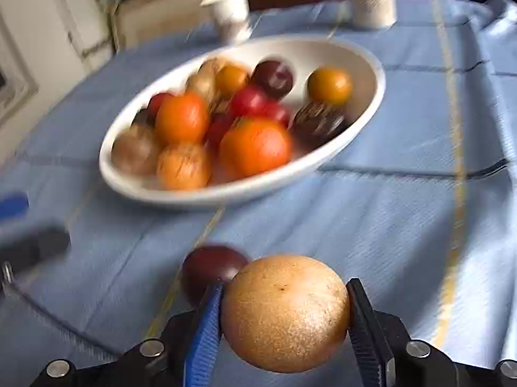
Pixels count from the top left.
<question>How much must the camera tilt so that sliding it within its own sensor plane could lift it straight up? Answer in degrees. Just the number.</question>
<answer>43</answer>
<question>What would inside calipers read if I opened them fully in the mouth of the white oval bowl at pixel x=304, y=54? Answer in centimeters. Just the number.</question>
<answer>25</answer>
